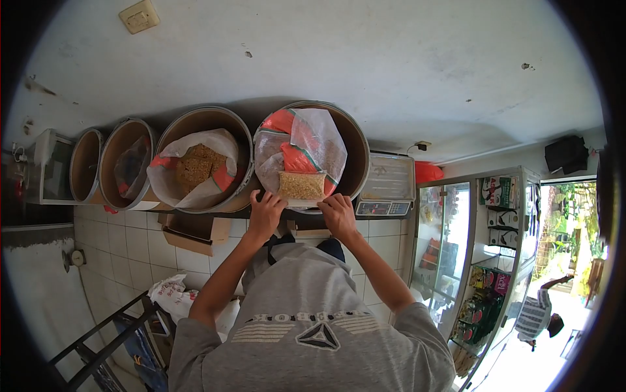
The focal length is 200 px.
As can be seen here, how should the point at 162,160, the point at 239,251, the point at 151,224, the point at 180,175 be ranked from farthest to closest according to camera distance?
the point at 151,224
the point at 180,175
the point at 162,160
the point at 239,251

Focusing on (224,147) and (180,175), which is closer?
(224,147)

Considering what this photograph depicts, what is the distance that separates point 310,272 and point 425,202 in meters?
1.301

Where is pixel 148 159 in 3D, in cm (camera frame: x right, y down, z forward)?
(-65.9, -15.2, 62.9)

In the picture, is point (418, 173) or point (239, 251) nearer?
point (239, 251)

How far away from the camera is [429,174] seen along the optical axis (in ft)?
4.514

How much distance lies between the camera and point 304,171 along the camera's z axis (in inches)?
23.28

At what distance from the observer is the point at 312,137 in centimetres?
58.1

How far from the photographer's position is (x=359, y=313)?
0.272m

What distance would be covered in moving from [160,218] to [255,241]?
1.071 meters

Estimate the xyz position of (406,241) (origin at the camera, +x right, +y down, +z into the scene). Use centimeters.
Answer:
(80.0, 36.4, 144.9)

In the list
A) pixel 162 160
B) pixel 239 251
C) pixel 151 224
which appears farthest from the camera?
pixel 151 224

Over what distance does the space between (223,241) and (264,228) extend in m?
0.882

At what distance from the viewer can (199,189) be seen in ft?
1.768

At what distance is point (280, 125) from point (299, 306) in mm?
488

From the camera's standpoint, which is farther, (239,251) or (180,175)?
(180,175)

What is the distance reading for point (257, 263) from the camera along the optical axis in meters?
0.479

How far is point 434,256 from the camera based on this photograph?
1.362m

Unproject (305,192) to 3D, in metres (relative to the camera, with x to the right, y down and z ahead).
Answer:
(-0.007, -0.009, 0.571)

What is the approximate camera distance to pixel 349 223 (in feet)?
1.680

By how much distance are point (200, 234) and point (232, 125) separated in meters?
0.797

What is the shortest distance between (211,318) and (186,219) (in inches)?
36.40

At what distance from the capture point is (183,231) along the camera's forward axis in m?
1.093
